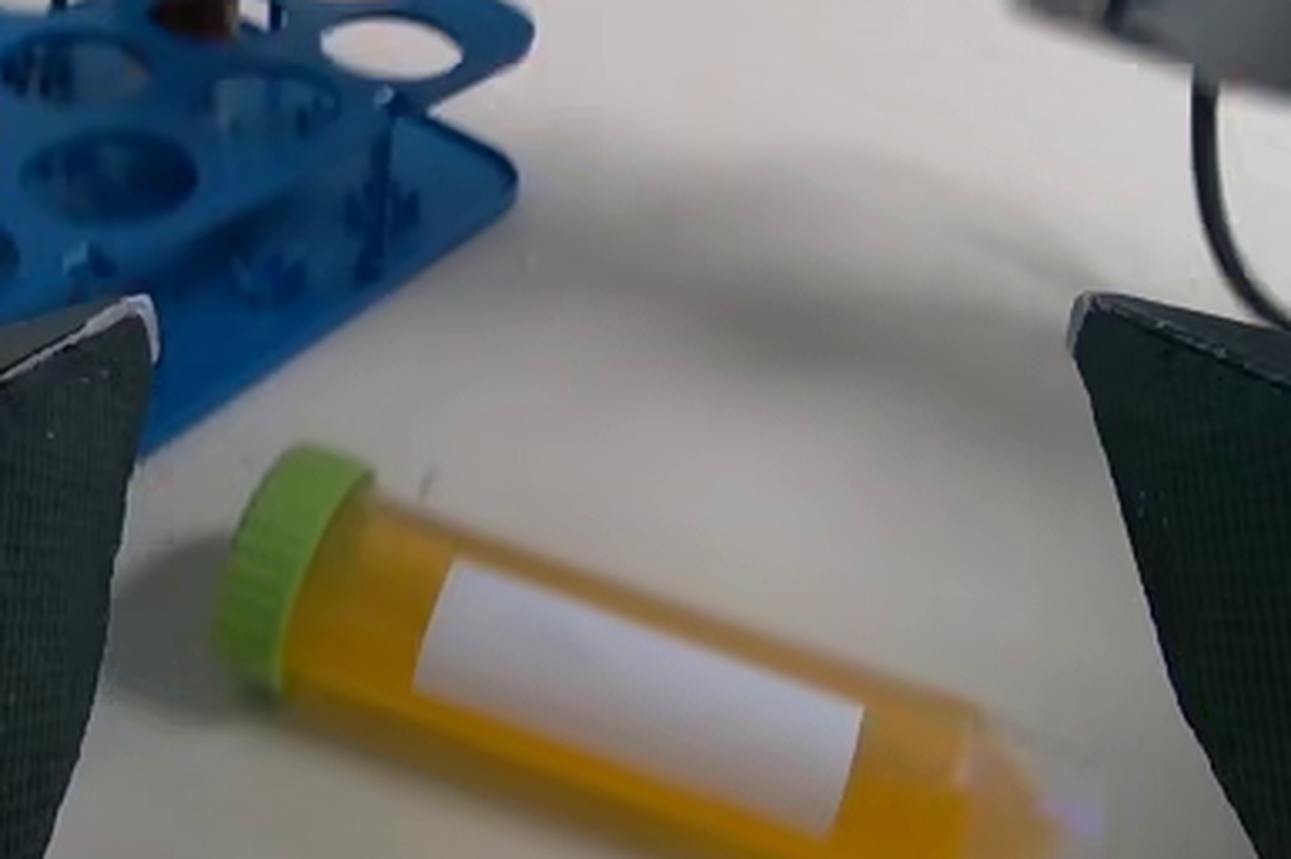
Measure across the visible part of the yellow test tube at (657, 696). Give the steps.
Physical size ≈ 3.2 cm
Edge pixels: (606, 828), (690, 614)
Apparent size = sqrt((690 - 606)^2 + (828 - 614)^2) = 230 px
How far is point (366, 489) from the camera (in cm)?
19.3
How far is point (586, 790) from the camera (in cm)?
18.4
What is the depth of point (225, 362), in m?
0.24
